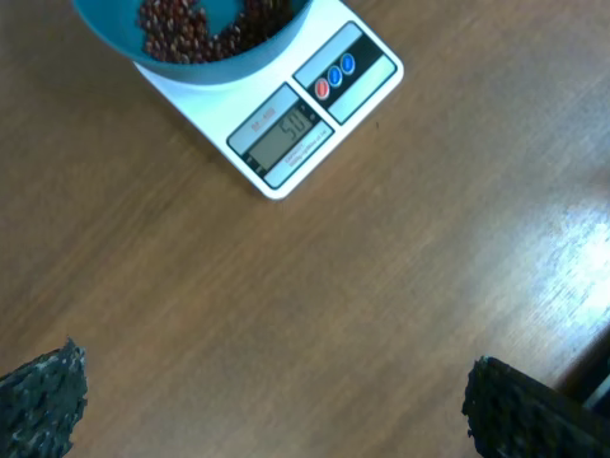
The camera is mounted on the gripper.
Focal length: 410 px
Question: left/right distance from the fingertips to the scale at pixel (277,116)
Answer: left 0.4 cm

Question: If we only count the gripper's forward direction, how far is the scale from the fingertips?
Answer: ~25.8 cm

